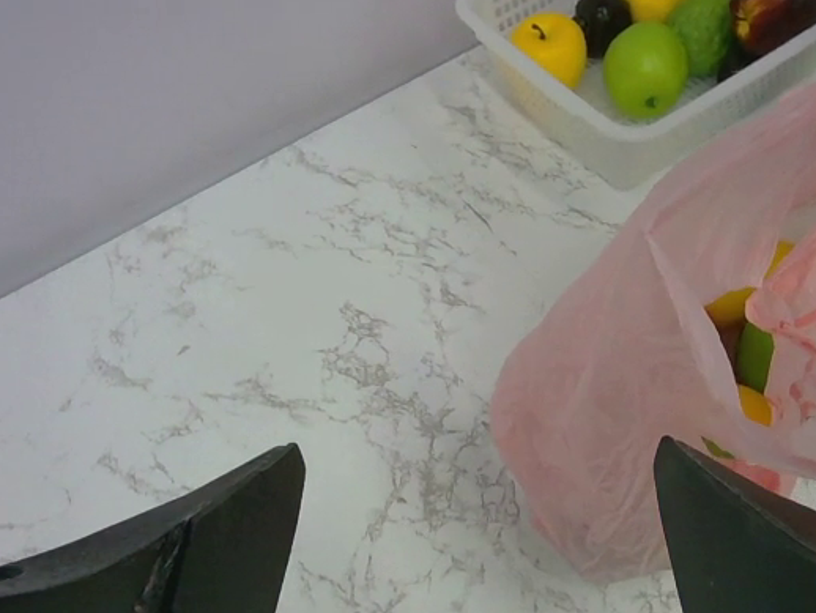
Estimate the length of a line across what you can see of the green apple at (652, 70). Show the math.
Physical span ≈ 7.6 cm
Edge pixels: (604, 70), (687, 70)
Apparent span = 687 - 604 = 83 px
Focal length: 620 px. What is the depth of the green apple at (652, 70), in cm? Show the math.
Distance from the camera = focal length · physical span / apparent span = 620 · 7.6 / 83 = 56.8 cm
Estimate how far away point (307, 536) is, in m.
0.466
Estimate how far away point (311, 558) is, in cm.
45.8
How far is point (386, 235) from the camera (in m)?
0.589
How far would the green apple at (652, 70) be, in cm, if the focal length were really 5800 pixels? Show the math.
Distance from the camera = focal length · physical span / apparent span = 5800 · 7.6 / 83 = 531.1 cm
